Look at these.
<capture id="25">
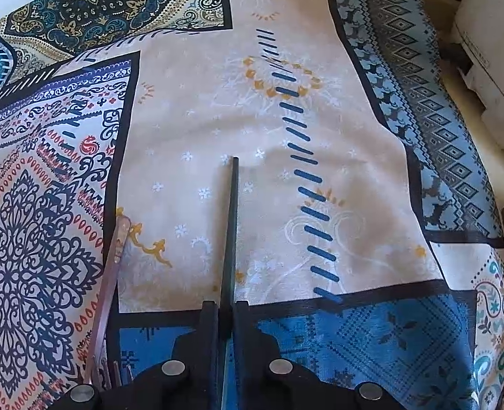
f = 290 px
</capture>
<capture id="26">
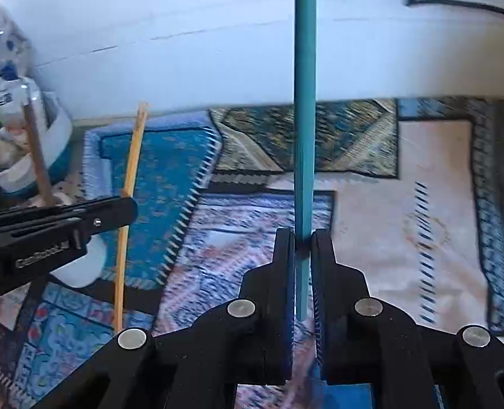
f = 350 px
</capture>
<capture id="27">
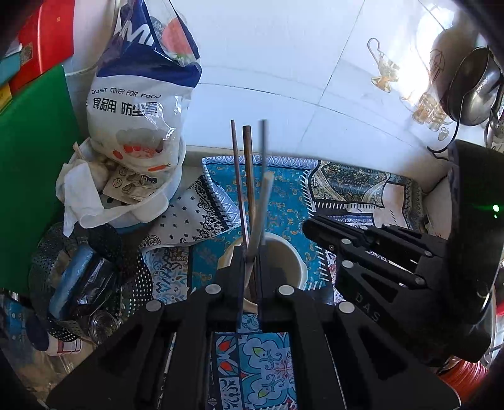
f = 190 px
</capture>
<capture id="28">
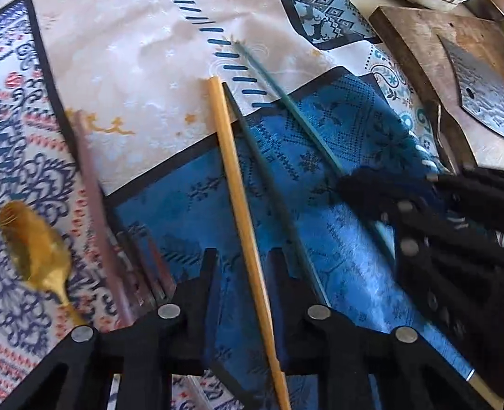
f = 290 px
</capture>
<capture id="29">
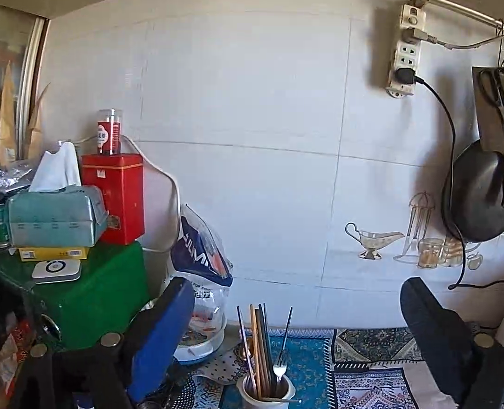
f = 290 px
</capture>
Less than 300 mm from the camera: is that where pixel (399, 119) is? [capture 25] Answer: Yes
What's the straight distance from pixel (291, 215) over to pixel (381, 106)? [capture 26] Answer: 166 mm
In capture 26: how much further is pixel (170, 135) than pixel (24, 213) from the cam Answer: 319 mm
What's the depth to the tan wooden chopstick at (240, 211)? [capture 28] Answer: 143 mm
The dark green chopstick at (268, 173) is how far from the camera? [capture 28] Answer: 153 mm
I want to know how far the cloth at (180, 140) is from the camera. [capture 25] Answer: 158 mm
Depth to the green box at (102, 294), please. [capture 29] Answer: 462 mm
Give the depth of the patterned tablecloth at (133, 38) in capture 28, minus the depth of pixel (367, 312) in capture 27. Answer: 69 mm
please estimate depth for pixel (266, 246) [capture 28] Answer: 147 mm
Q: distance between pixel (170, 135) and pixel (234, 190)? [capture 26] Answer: 148 mm
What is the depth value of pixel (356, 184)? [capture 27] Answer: 429 mm
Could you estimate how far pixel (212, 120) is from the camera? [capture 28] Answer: 150 mm
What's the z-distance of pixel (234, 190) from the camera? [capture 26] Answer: 437 mm
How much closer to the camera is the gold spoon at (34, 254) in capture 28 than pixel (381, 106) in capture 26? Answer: 268 mm
